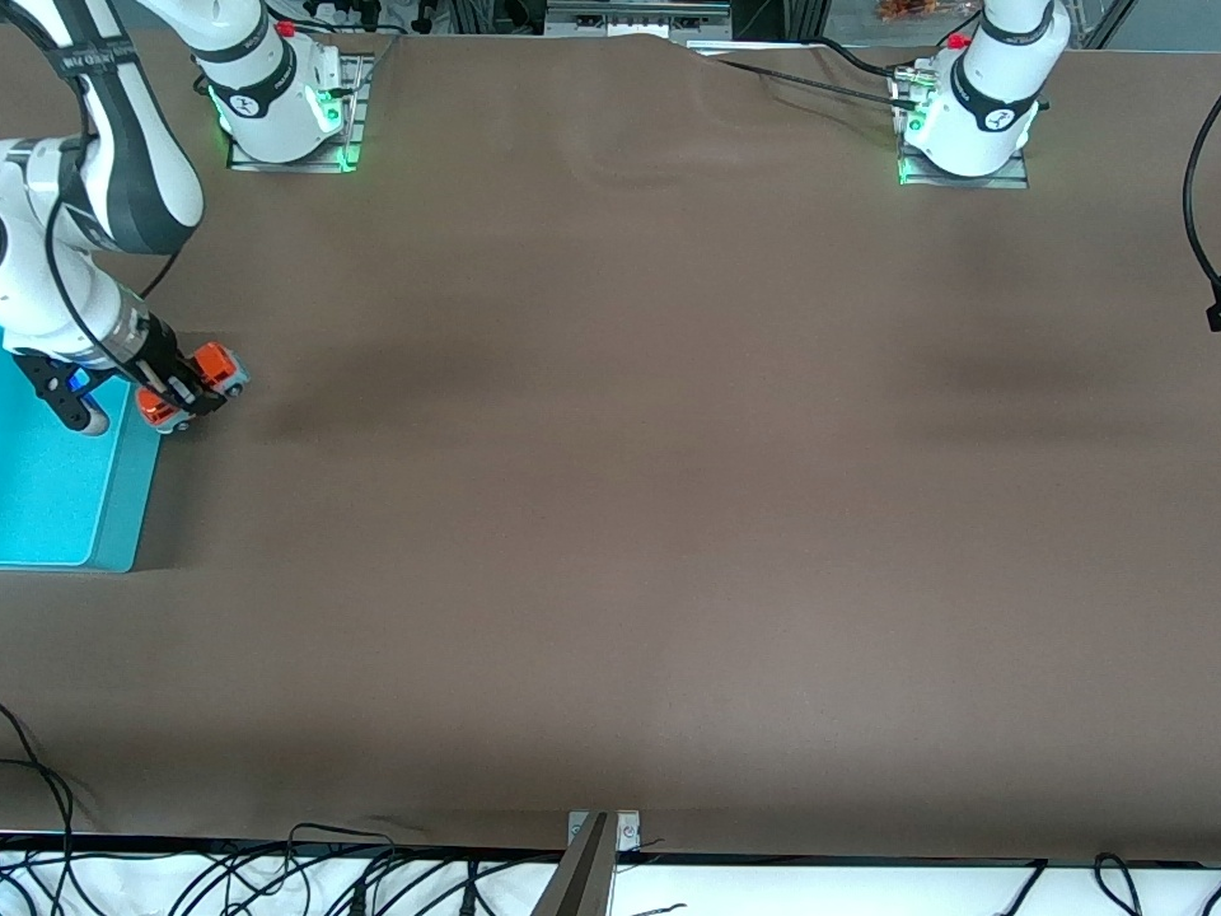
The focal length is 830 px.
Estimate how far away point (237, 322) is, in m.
1.170
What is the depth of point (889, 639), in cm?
102.9
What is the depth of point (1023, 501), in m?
1.090
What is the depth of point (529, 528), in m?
1.074
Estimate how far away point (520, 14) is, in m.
2.276
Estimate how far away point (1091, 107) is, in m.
1.287
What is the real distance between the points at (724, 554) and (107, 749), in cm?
78.4
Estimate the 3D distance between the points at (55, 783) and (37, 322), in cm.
59.4
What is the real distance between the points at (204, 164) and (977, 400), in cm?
117.8
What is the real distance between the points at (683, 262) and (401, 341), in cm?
41.8
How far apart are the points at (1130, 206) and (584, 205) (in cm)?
80.8
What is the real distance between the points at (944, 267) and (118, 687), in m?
1.227
